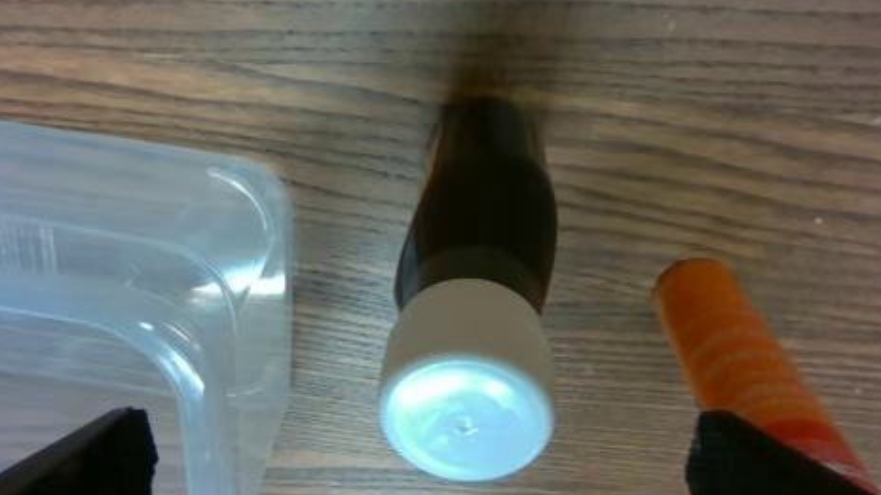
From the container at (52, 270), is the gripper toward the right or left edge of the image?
Right
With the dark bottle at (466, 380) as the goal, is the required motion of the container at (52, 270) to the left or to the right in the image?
Right
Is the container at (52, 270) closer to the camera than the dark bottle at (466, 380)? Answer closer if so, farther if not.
Farther
